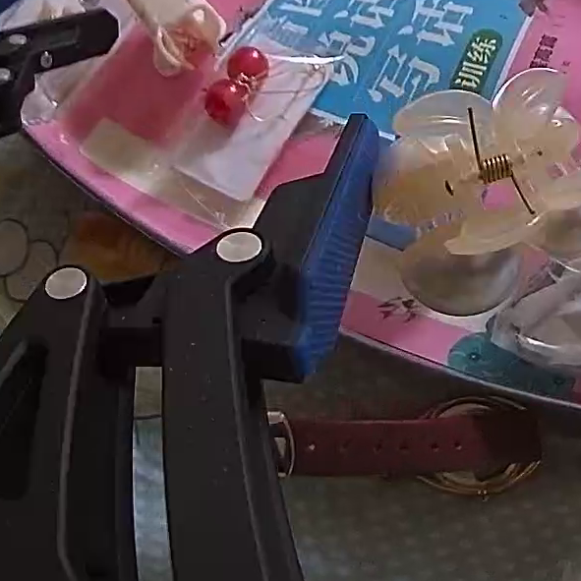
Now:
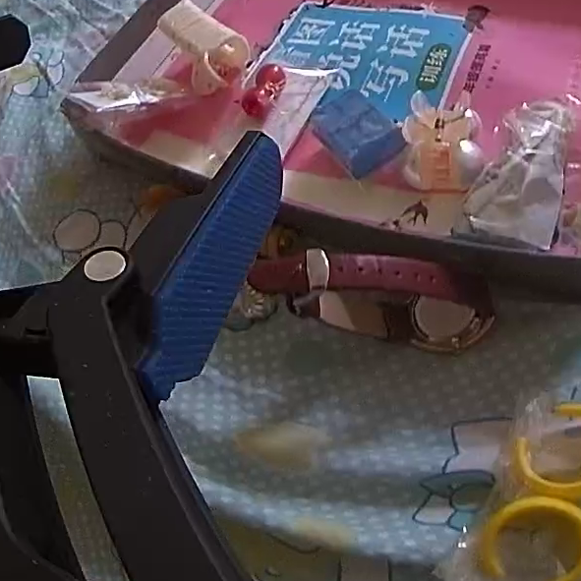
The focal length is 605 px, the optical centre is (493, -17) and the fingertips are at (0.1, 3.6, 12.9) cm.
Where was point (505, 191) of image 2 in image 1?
[578, 296]
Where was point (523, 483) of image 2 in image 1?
out of view
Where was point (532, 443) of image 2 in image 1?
out of view
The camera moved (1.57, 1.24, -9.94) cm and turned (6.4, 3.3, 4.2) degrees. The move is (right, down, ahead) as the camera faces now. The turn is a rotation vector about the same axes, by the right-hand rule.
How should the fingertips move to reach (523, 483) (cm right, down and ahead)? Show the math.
In image 1: out of view, so can't triangulate
Depth ≈ 14.7 cm
Right of the camera ≈ 1.0 cm
Down from the camera ≈ 16.4 cm
From the fingertips = (right, down, depth) − fingertips = (1.0, 16.4, 14.7) − (0.1, 3.6, 12.9) = (0.9, 12.8, 1.8) cm
If I closed now, would that point be between the fingertips? no
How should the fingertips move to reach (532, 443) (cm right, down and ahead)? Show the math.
In image 1: out of view, so can't triangulate
Depth ≈ 16.3 cm
Right of the camera ≈ 1.3 cm
Down from the camera ≈ 15.9 cm
From the fingertips = (right, down, depth) − fingertips = (1.3, 15.9, 16.3) − (0.1, 3.6, 12.9) = (1.2, 12.3, 3.4) cm
If I closed now, would that point be between the fingertips? no
